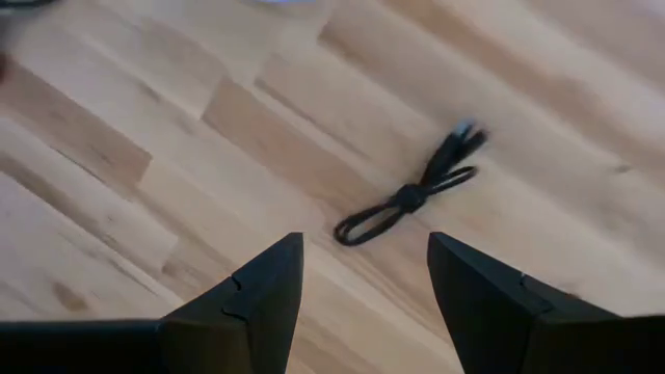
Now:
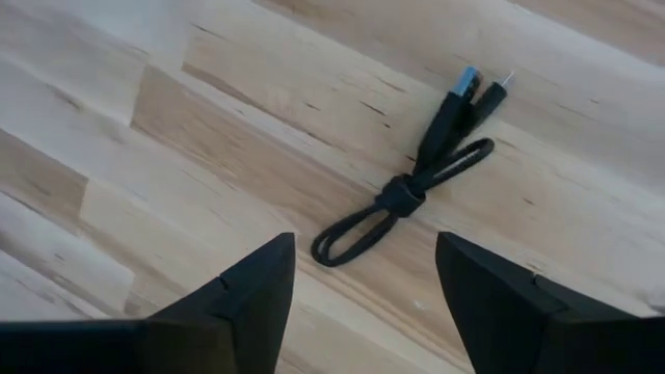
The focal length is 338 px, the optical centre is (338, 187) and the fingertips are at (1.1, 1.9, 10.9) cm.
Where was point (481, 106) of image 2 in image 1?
[470, 144]
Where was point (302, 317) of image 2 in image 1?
[318, 287]
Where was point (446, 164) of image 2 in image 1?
[442, 180]
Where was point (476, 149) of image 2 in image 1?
[464, 172]
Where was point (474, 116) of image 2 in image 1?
[464, 150]
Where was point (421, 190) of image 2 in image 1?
[423, 196]
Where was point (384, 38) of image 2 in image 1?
[409, 86]
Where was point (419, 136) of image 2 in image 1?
[425, 158]
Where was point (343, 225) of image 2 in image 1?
[361, 216]
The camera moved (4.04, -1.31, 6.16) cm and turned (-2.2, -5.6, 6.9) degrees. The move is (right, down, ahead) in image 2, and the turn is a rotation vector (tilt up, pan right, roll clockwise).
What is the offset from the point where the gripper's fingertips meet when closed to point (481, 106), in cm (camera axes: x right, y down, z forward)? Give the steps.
Match in image 1: (470, 144)
Lens distortion: small
With the camera's turn undone = (470, 144) rotated by (2.2, 5.6, -6.9) degrees = (503, 110)
Parallax in x = 503 − 481 = 22 px
Pixels from centre = 503 − 338 = 165 px
Depth = (focal length × move right − pixels from centre × move ahead) ÷ parallax = (338 × 4.04 − 165 × 6.16) ÷ 22 = (1365.52 − 1016.4) ÷ 22 = 349.12 ÷ 22 = 15.9 cm
Right of the camera = (x − centre x) × depth ÷ focal length = (481 − 338) × 15.9 ÷ 338 = 6.7 cm
Down from the camera = (y − centre y) × depth ÷ focal length = (106 − 187) × 15.9 ÷ 338 = -3.8 cm
From the fingertips = (right, down, depth) − fingertips = (6.7, -3.8, 15.9) − (1.1, 1.9, 10.9) = (5.6, -5.7, 5.0) cm
If I closed now, would that point be between the fingertips? no
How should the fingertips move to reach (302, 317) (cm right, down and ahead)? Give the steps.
Match in image 1: (318, 287)
Lens distortion: small
With the camera's turn undone = (318, 287) rotated by (2.2, 5.6, -6.9) degrees = (362, 273)
Parallax in x = 362 − 302 = 60 px
Pixels from centre = 362 − 338 = 24 px
Depth = (focal length × move right − pixels from centre × move ahead) ÷ parallax = (338 × 4.04 − 24 × 6.16) ÷ 60 = (1365.52 − 147.84) ÷ 60 = 1217.68 ÷ 60 = 20.3 cm
Right of the camera = (x − centre x) × depth ÷ focal length = (302 − 338) × 20.3 ÷ 338 = -2.2 cm
Down from the camera = (y − centre y) × depth ÷ focal length = (317 − 187) × 20.3 ÷ 338 = 7.8 cm
From the fingertips = (right, down, depth) − fingertips = (-2.2, 7.8, 20.3) − (1.1, 1.9, 10.9) = (-3.3, 5.9, 9.4) cm
If I closed now, would that point be between the fingertips? no
